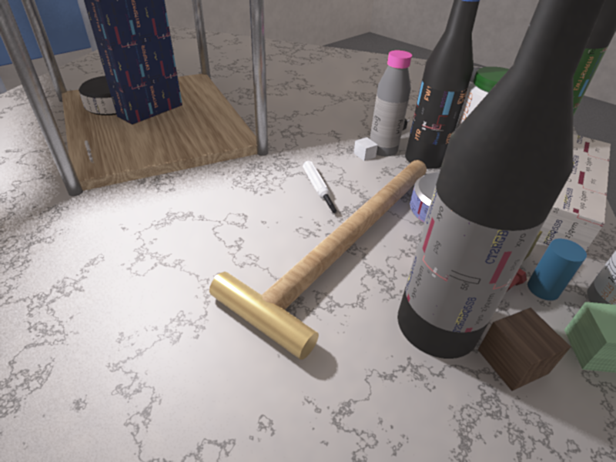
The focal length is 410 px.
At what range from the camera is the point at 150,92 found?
625 mm

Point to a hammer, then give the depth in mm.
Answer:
(307, 272), 398 mm

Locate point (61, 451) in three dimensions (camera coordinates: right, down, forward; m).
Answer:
(-0.175, 0.157, 0.290)

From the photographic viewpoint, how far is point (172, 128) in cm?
62.3

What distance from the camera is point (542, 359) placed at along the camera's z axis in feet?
1.030

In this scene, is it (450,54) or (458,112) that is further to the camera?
(458,112)

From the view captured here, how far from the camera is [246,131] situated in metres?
0.625

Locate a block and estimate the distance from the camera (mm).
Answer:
(365,148), 590 mm

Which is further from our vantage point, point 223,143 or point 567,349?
point 223,143

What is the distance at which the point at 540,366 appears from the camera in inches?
12.71

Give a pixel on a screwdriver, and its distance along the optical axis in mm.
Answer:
(319,184), 527 mm

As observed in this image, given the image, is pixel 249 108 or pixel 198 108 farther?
pixel 249 108

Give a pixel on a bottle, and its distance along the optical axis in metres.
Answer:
[391,104], 0.560 metres

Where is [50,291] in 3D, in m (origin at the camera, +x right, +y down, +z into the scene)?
(-0.251, 0.059, 0.397)

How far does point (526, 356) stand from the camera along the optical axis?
0.315 meters

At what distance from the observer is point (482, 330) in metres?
0.344

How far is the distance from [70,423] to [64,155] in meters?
0.308

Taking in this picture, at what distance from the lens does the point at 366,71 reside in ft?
2.885

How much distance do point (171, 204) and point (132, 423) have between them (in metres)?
0.270

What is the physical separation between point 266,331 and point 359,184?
0.273 meters

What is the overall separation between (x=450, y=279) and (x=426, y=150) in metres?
0.318
